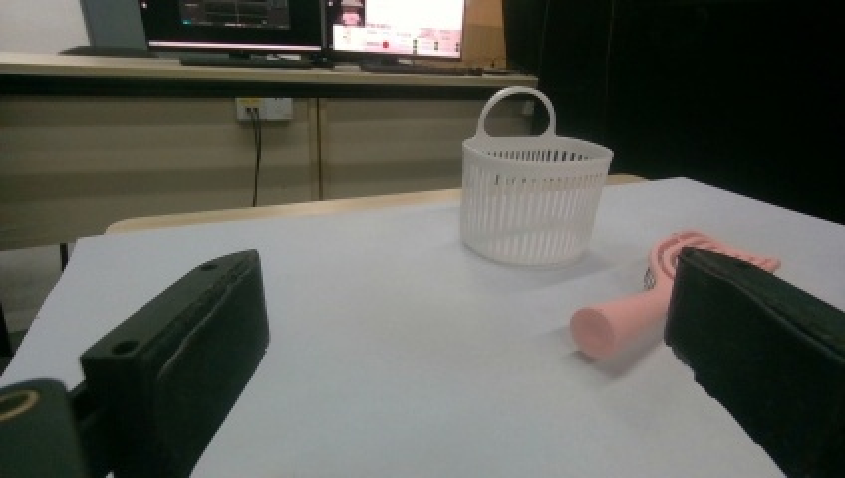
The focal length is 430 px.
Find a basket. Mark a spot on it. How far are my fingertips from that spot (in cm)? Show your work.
Where the fingertips would meet: pixel (460, 267), depth: about 11.4 cm
Basket: pixel (535, 176), depth: about 33.3 cm
Ahead = object depth - fingertip depth = 33.3 - 11.4 = 21.9 cm
Right of the fingertips: about 7.6 cm
Down from the fingertips: about -5.6 cm
Straight-line distance = sqrt(ahead^2 + right^2 + down^2) = sqrt(21.9^2 + 7.6^2 + (-5.6)^2) = 23.8 cm
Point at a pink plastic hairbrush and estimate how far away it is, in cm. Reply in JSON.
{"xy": [606, 323], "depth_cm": 24.5}
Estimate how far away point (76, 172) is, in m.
1.225
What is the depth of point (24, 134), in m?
1.145
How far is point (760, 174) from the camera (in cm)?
101.5
